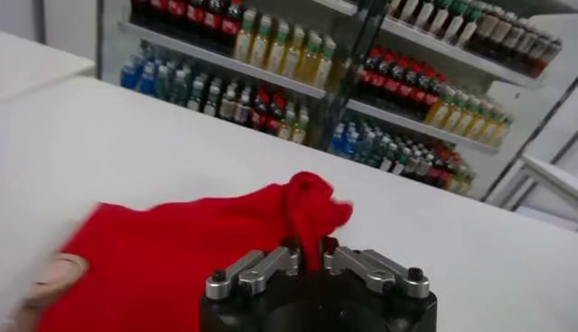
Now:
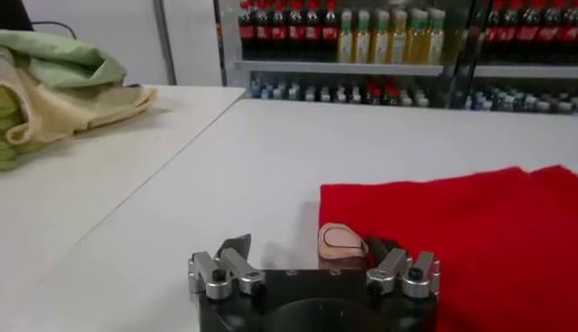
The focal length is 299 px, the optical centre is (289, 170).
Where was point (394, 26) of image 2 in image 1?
[291, 41]
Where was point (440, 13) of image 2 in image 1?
[331, 44]
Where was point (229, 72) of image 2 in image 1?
[109, 30]
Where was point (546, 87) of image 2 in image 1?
[400, 131]
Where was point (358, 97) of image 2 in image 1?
[246, 98]
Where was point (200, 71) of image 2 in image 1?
[81, 15]
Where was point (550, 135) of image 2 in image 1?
[351, 184]
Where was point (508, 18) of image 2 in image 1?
[380, 67]
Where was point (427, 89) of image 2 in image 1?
[311, 108]
